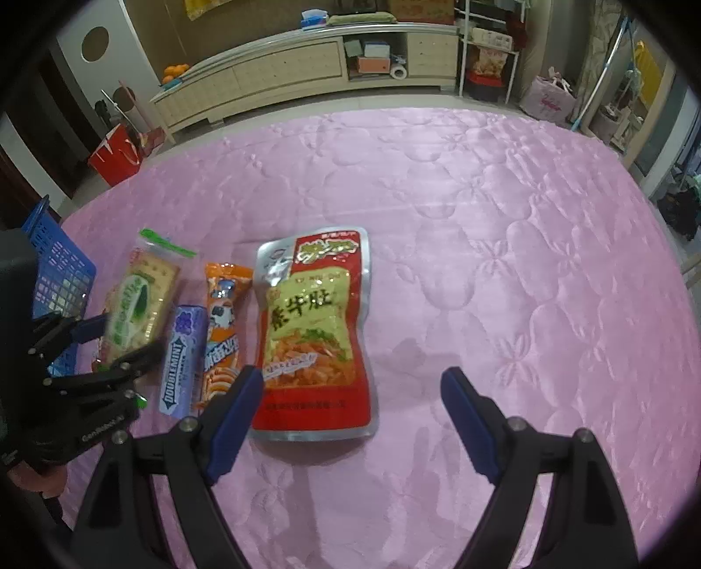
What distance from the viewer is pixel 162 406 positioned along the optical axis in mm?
133

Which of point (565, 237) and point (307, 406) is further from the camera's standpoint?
point (565, 237)

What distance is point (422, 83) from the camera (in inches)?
40.91

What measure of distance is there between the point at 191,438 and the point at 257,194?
217 mm

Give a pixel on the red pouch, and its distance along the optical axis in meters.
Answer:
(316, 333), 0.142 meters

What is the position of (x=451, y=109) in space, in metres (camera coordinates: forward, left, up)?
(0.258, -0.124, 0.234)

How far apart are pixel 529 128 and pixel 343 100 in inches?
46.74

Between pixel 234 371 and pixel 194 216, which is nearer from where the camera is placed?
pixel 234 371

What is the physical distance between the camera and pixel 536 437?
0.192ft

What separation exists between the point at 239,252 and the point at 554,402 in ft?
0.82

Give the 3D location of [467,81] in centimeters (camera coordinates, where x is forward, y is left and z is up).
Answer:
(95.5, -60.3, 112.4)

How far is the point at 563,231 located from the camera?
6.72 inches

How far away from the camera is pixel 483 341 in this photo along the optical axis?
148 mm

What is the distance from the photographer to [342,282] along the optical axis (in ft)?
0.52

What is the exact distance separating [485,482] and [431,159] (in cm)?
25.7

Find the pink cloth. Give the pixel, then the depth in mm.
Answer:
(482, 219), 184 mm

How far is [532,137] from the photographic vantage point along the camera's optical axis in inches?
8.92

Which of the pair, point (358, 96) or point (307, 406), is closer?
point (307, 406)

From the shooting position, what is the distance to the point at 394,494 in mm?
118
